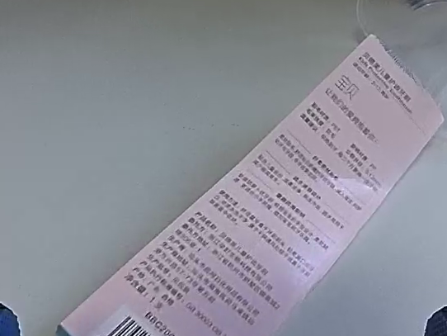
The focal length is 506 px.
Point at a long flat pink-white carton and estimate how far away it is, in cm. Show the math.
Location: (256, 243)
Edge pixels: (214, 184), (312, 290)
Size in the image = sqrt((312 - 214)^2 + (290 - 184)^2) = 144 px
Real size: about 5.4 cm
Depth = focal length * real size / size in the image = 506 * 5.4 / 144 = 19.0 cm
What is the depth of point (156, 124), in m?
0.255
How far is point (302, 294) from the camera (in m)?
0.176
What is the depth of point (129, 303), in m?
0.161
